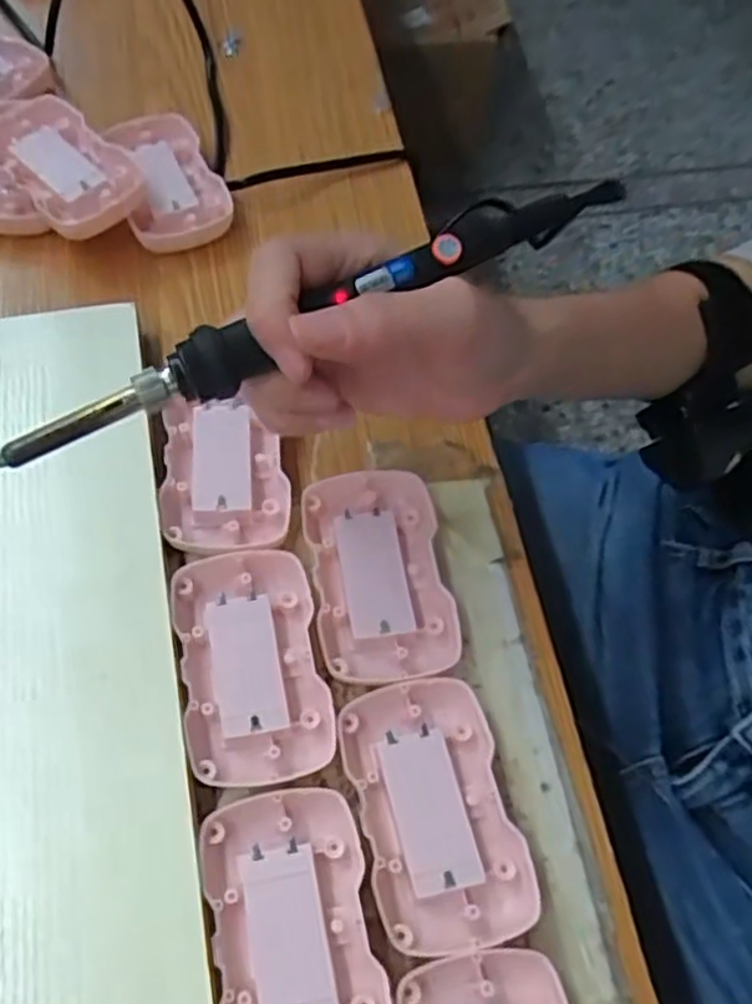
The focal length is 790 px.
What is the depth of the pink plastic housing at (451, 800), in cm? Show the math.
Edge pixels: (402, 682), (470, 952)
Actual size ~ 10.1 cm
Apparent size = sqrt((470 - 402)**2 + (952 - 682)**2) = 278 px
Distance = focal length * actual size / apparent size = 790 * 10.1 / 278 = 28.7 cm
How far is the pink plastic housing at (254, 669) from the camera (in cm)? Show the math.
Edge pixels: (237, 551), (267, 786)
Actual size ~ 9.2 cm
Apparent size = sqrt((267 - 237)**2 + (786 - 551)**2) = 237 px
Distance = focal length * actual size / apparent size = 790 * 9.2 / 237 = 30.7 cm
